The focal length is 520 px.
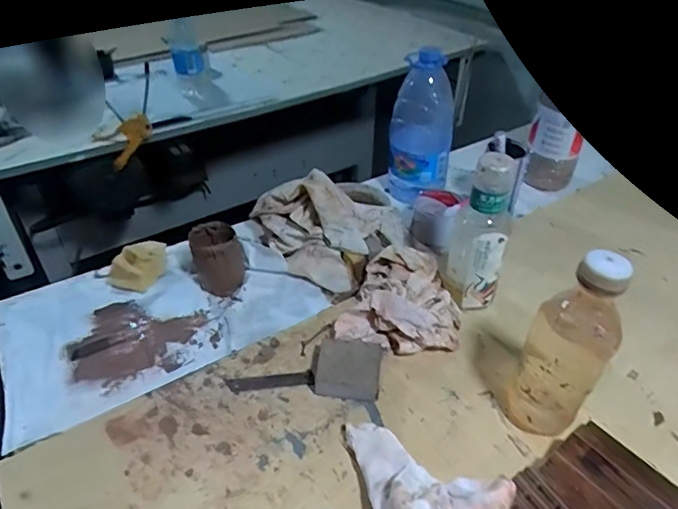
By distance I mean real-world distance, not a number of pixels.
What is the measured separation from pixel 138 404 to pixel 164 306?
0.165 metres

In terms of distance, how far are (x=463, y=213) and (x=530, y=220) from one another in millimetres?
252

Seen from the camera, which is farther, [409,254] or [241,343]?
[409,254]

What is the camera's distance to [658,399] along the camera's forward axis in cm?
57.0

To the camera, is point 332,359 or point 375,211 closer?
point 332,359

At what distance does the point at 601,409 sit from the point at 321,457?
0.998 ft

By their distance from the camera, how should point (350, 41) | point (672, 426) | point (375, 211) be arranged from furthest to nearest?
point (350, 41), point (375, 211), point (672, 426)

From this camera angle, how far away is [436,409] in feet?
1.817

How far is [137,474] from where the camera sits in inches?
19.41

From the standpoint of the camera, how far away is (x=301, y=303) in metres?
0.693

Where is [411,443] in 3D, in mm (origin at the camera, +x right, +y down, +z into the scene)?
(73, 191, 525)

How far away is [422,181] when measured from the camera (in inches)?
33.63

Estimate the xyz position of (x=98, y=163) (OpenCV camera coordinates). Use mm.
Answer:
(-460, -173, 989)

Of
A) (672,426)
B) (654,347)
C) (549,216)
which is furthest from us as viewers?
(549,216)

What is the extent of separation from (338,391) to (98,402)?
0.875ft

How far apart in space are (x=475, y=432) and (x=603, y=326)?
0.578ft

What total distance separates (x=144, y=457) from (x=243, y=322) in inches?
7.93

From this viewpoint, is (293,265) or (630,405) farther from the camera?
(293,265)

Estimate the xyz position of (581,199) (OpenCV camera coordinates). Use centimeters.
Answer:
(40.5, -9.2, 86.7)

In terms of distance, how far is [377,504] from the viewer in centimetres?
44.5

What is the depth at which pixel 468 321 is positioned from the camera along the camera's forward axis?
642 millimetres

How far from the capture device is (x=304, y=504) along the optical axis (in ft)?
1.543

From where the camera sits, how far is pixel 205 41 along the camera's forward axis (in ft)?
3.745
